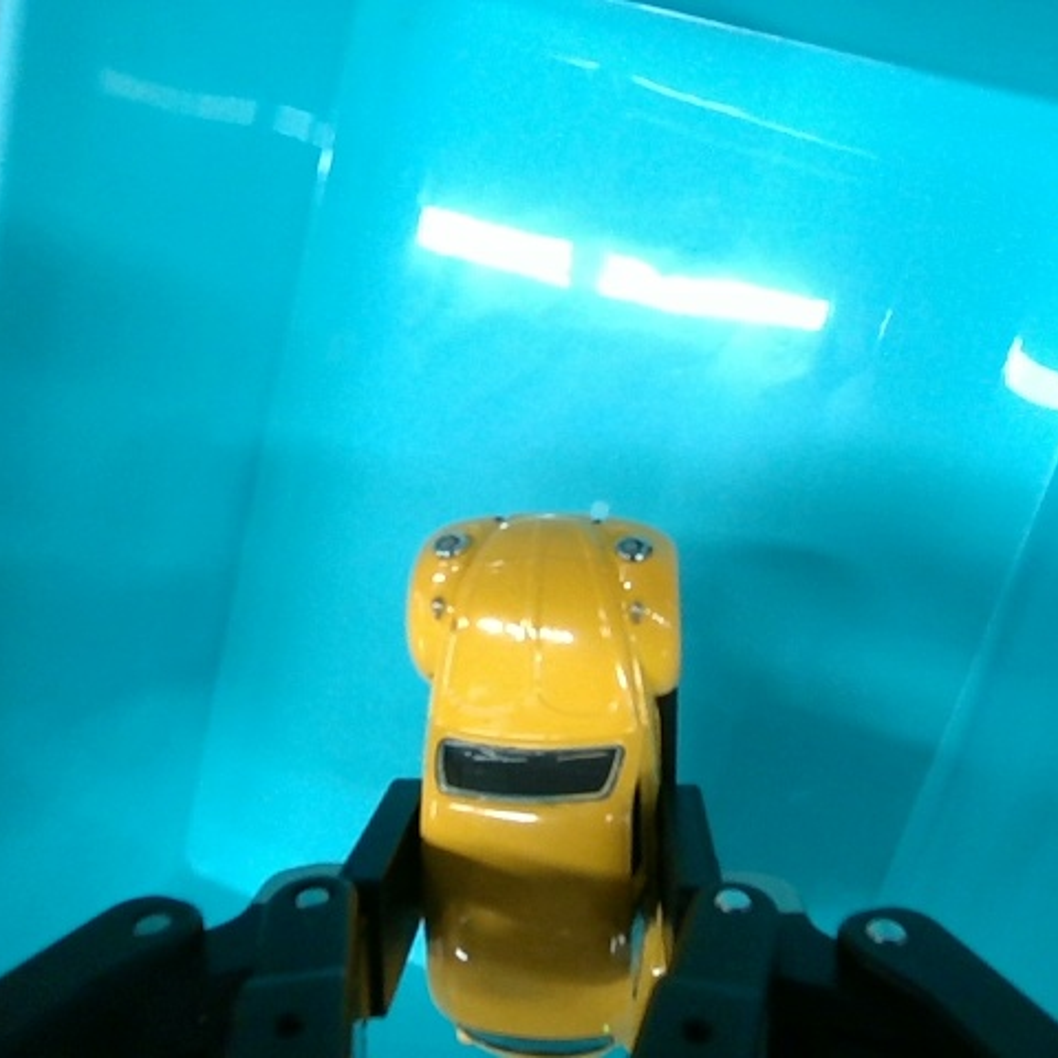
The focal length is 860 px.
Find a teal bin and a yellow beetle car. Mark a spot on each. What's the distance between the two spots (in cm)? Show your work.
Teal bin: pixel (887, 298), depth ~ 22.9 cm
Yellow beetle car: pixel (543, 616), depth ~ 14.0 cm
Offset in the image plane ~ 11.6 cm
Depth offset = 22.9 - 14.0 = 8.9 cm
Straight-line distance = sqrt(offset in the image plane**2 + depth offset**2) = sqrt(11.6**2 + 8.9**2) = 14.6 cm
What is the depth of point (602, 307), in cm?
24.4
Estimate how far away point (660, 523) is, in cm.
25.0
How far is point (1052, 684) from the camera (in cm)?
20.5
